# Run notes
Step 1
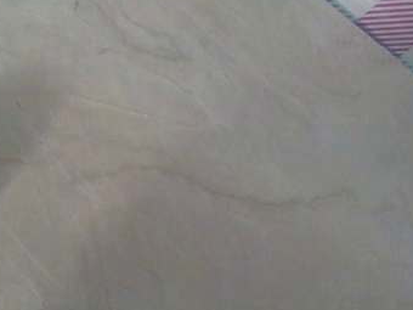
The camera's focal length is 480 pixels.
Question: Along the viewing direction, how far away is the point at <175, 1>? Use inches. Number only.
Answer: 17.2

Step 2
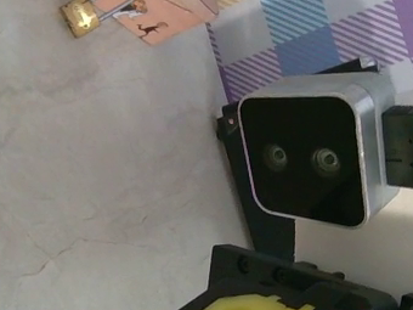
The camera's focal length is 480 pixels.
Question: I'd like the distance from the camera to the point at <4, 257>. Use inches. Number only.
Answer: 11.5

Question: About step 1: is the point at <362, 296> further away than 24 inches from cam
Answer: No.

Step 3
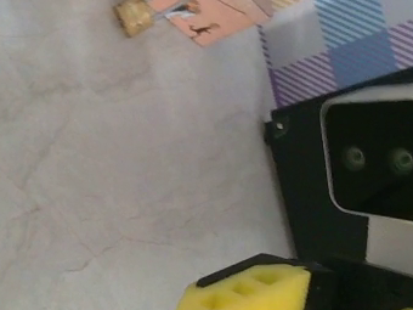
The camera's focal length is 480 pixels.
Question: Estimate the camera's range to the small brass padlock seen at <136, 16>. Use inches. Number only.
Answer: 16.7

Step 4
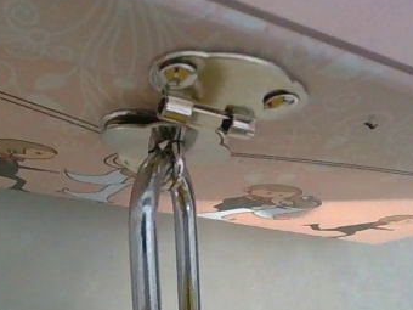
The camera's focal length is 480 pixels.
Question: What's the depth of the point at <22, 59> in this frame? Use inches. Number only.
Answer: 2.6

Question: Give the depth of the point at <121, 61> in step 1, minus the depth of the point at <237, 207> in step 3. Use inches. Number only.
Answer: -6.5

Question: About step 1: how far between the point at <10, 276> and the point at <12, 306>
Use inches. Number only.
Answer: 0.6

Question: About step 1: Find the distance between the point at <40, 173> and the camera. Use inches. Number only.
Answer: 11.2

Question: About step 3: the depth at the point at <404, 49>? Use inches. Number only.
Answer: 27.1

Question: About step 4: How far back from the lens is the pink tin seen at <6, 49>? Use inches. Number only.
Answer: 2.5

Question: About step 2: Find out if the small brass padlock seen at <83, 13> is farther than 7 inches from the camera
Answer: Yes.

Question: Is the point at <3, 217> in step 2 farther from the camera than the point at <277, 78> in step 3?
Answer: No.

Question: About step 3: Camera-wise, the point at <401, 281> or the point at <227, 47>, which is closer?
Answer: point at <401, 281>

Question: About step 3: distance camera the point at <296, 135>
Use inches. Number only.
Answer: 24.1

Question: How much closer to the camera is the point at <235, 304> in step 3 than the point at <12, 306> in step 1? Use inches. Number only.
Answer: 4.0

